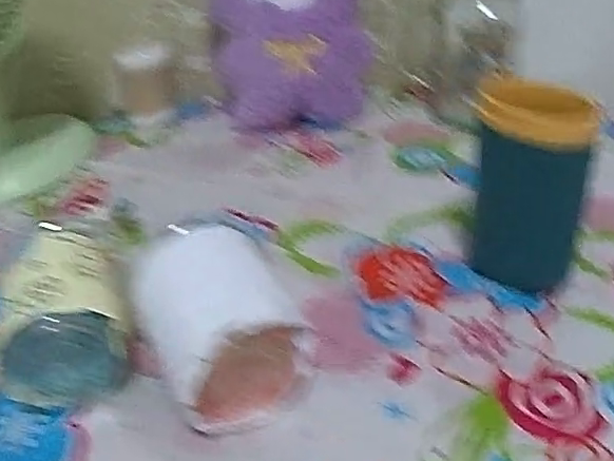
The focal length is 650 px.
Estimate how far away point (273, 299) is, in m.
0.268
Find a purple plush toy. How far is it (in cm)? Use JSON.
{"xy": [294, 56], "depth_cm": 51.6}
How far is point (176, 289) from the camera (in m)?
0.264
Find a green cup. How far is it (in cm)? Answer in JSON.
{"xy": [535, 128], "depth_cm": 30.1}
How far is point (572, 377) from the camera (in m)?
0.310
